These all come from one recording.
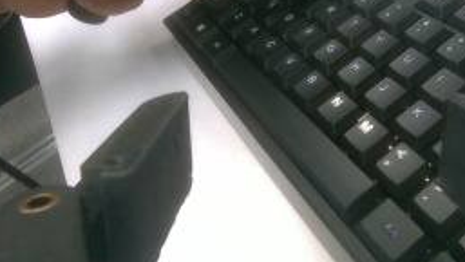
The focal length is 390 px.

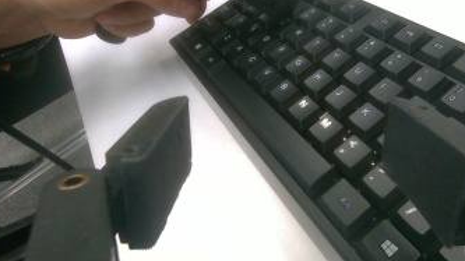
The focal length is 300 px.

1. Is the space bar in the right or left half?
Right.
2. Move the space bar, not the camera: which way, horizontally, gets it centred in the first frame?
Left.
